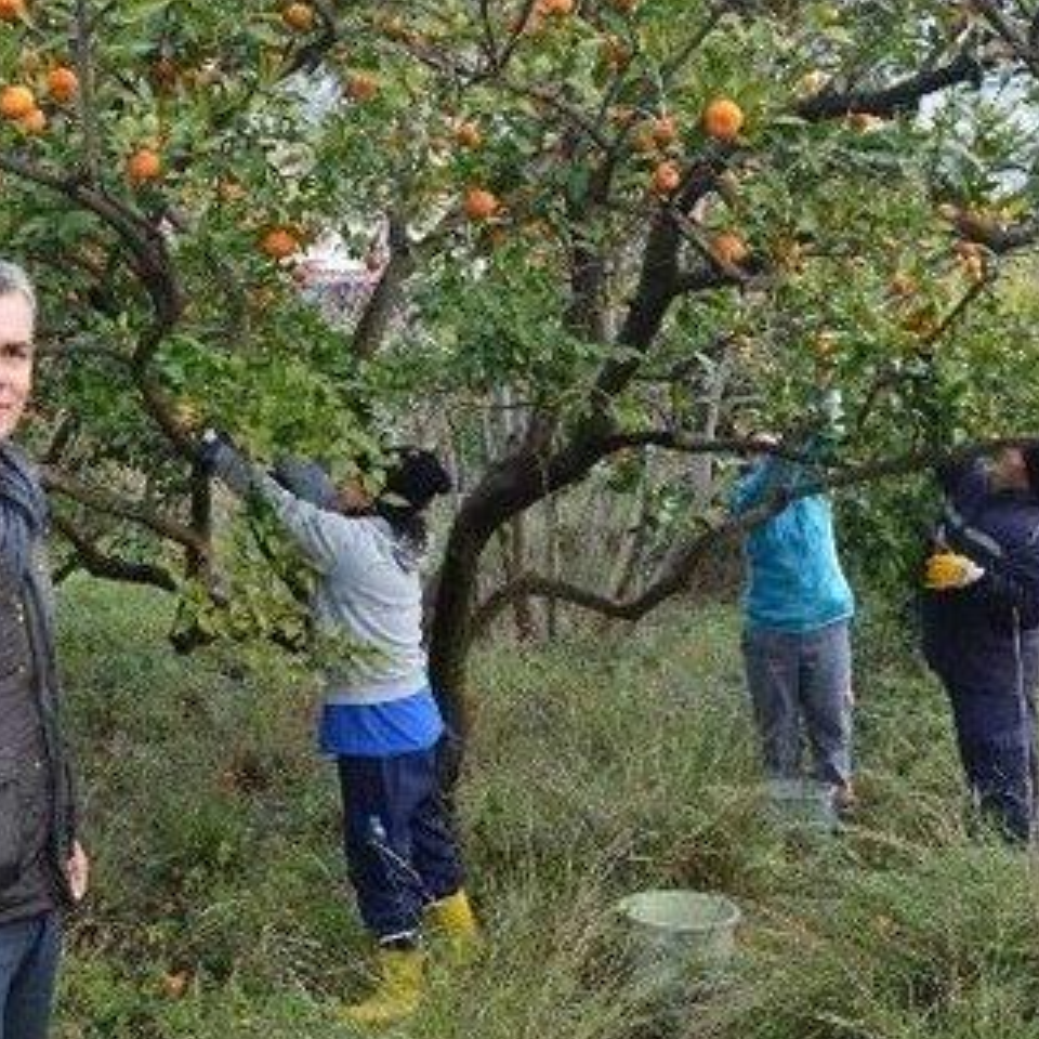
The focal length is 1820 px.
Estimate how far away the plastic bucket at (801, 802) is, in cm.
521.9
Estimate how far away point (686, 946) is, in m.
4.141
